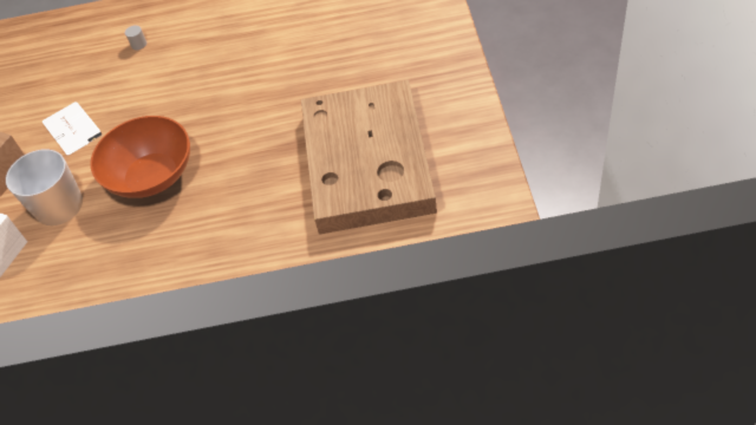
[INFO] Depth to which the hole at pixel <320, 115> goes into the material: 0.4 cm
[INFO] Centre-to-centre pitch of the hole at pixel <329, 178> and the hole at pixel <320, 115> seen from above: 10.8 cm
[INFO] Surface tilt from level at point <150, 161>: 1°
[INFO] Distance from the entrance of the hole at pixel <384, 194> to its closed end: 1.5 cm
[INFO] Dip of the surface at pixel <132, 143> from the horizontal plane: 49°
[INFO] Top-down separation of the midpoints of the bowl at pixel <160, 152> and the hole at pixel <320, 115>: 23.1 cm
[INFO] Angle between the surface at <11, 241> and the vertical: 0°
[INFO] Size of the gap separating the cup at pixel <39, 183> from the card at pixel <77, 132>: 5.6 cm
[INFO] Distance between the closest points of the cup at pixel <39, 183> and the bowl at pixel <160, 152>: 2.4 cm
